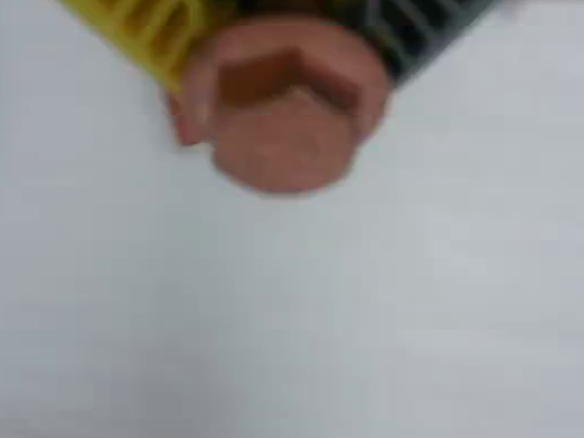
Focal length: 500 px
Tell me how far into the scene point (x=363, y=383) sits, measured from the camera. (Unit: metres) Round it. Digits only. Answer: 0.30
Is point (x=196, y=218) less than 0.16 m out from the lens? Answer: no
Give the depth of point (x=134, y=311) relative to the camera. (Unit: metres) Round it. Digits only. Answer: 0.32
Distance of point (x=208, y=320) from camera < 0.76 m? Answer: yes
